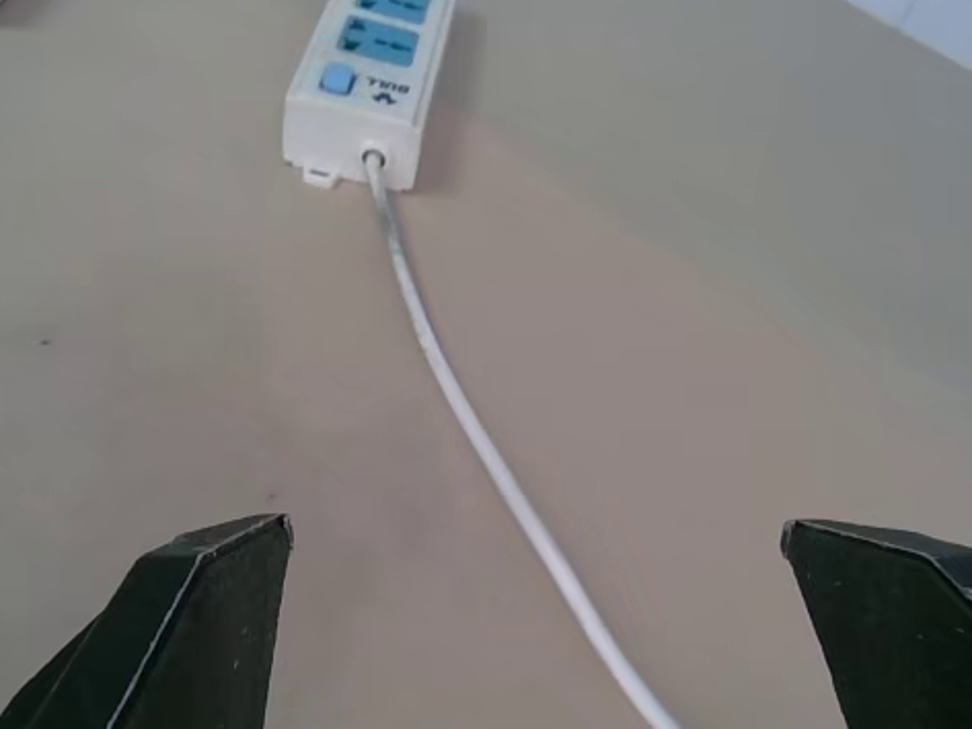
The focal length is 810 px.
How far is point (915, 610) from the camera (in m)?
0.076
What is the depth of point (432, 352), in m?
0.309
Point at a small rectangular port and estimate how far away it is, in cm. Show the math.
Location: (370, 40)
Opposite edges: (343, 32), (413, 51)
Span in pixels = sqrt((413 - 343)^2 + (51 - 32)^2) = 73 px
Actual span ≈ 3.2 cm
Distance from the camera = focal length * actual span / span in pixels = 810 * 3.2 / 73 = 35.5 cm
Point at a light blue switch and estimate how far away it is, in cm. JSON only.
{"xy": [338, 77], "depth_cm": 33.4}
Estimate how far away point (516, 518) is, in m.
0.277
